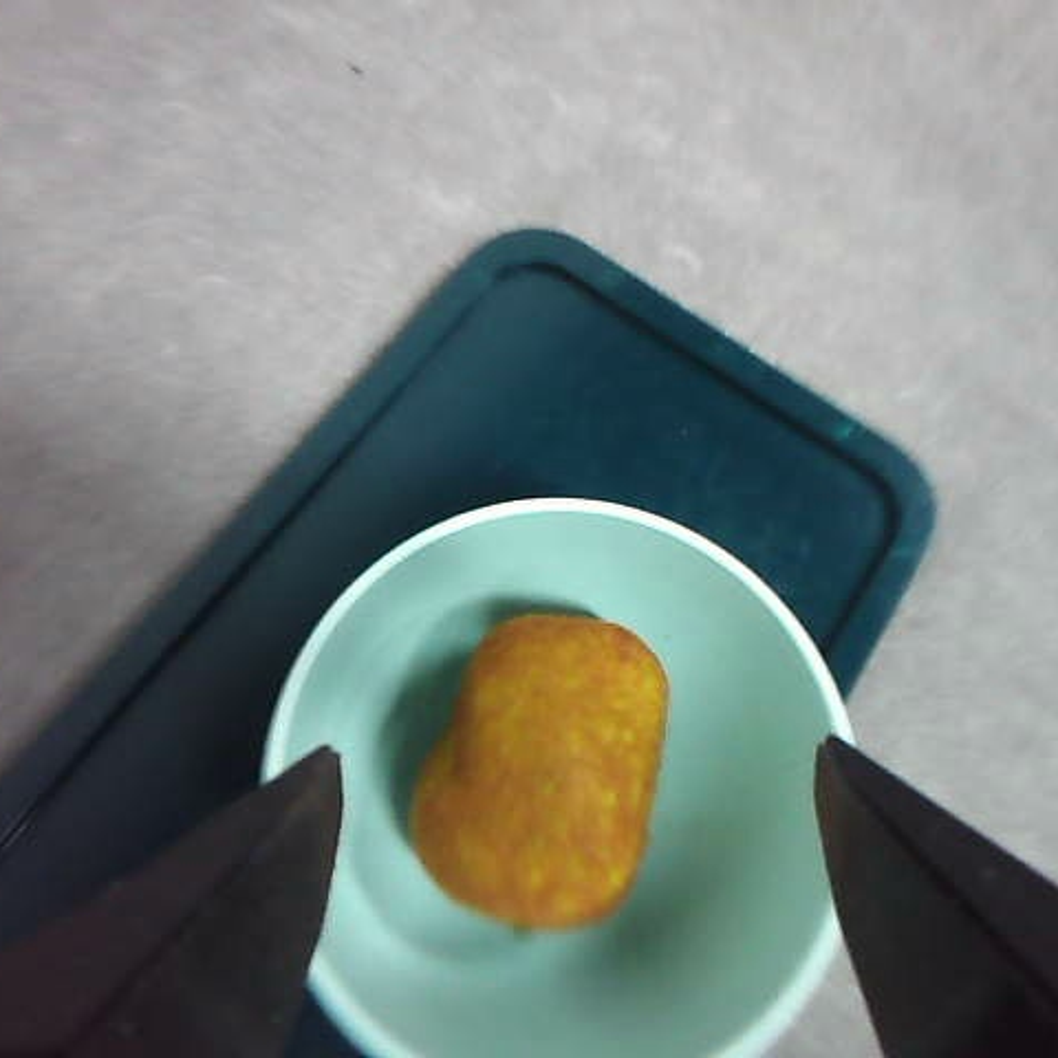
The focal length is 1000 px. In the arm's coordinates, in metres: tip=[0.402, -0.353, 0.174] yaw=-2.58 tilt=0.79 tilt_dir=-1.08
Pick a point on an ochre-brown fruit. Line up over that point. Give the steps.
Ochre-brown fruit: at (541, 768)
Going straight down, the gripper lands at: (557, 858)
Error right in the image ≈ -0.003 m
Error up in the image ≈ 0.017 m
Image right, in the arm's axes = (cos(yaw), sin(yaw)) = (cos(-2.58), sin(-2.58)) = (-0.846, -0.533)
Image up, in the arm's axes = (-sin(yaw), cos(yaw)) = (0.533, -0.846)
Move = error right × image right + error up × image up = -0.003 × (-0.846, -0.533) + 0.017 × (0.533, -0.846) = (0.012, -0.013) m
Goal = tip + move = (0.402, -0.353) + (0.012, -0.013) = (0.414, -0.366) m
Distance to move = √(0.012² + (-0.013)²) = 0.018 m
Lined up before the move (within 0.02 m)? 0.018 < 0.02, so yes
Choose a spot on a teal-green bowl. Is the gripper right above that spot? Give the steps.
Teal-green bowl: at (754, 730)
Going straight down, the gripper lands at: (557, 858)
Error right in the image ≈ 0.047 m
Error up in the image ≈ 0.030 m
Image right, in the arm's axes = (cos(yaw), sin(yaw)) = (cos(-2.58), sin(-2.58)) = (-0.846, -0.533)
Image up, in the arm's axes = (-sin(yaw), cos(yaw)) = (0.533, -0.846)
Move = error right × image right + error up × image up = 0.047 × (-0.846, -0.533) + 0.030 × (0.533, -0.846) = (-0.024, -0.050) m
Goal = tip + move = (0.402, -0.353) + (-0.024, -0.050) = (0.378, -0.403) m
Distance to move = √((-0.024)² + (-0.050)²) = 0.055 m
Lined up (within 0.02 m)? 0.055 ≥ 0.02, so no
